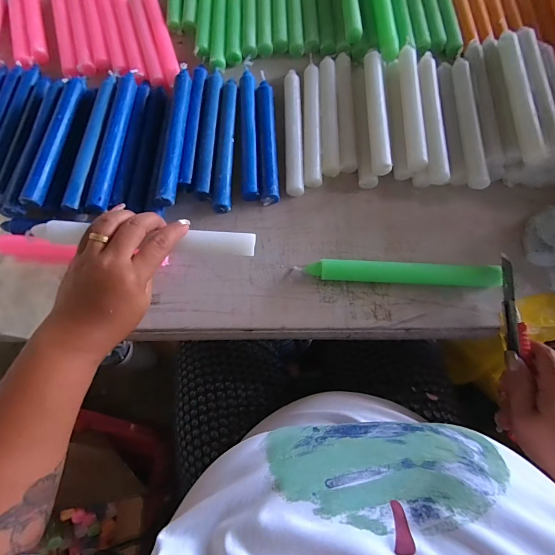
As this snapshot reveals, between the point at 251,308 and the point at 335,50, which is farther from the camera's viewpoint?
the point at 335,50

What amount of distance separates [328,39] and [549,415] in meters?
0.53

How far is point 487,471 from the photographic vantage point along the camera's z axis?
0.22m

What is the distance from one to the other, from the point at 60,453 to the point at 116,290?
14.2 cm

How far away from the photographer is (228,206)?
41.0cm

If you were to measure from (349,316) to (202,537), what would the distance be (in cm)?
23.9

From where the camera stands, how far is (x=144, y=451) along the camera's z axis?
0.76 meters

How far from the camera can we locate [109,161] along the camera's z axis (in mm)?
418

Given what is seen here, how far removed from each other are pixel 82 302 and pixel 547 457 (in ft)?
1.34

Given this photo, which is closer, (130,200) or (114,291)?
(114,291)

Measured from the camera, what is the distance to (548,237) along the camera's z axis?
380mm

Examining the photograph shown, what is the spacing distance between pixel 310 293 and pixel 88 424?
2.291ft

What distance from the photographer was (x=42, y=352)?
27.2cm

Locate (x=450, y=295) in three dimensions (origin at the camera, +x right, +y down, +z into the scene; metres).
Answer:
(0.190, 0.020, 0.380)

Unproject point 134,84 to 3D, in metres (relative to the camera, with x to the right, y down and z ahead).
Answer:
(-0.190, -0.256, 0.460)

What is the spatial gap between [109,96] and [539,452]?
0.60 metres

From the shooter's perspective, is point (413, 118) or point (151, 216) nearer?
point (151, 216)

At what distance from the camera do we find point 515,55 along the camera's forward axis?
0.44 m

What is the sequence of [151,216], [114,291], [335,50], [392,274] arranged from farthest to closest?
[335,50]
[392,274]
[151,216]
[114,291]

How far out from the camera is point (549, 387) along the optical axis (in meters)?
0.31

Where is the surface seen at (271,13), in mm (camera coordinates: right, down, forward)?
(-9, -402, 529)

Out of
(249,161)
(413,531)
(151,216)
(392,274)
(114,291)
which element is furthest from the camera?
(249,161)

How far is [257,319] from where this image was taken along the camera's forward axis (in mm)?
383
